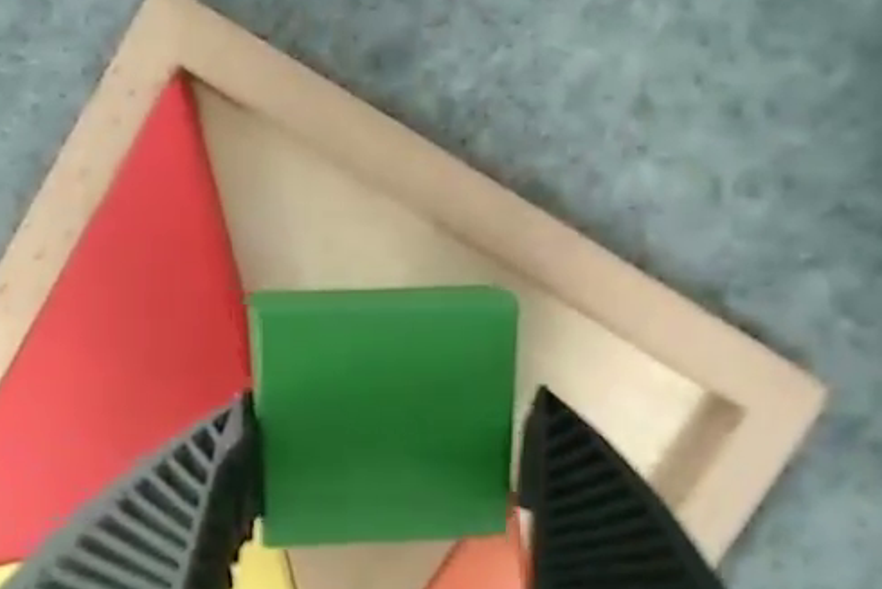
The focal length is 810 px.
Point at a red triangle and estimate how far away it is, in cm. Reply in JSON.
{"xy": [134, 350], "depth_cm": 13.2}
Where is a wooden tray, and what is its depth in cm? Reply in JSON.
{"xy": [337, 197], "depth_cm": 13.4}
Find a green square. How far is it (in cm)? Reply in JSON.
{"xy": [386, 386], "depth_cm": 11.6}
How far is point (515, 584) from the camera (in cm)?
12.8
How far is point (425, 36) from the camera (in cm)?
13.4
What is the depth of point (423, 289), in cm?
12.0
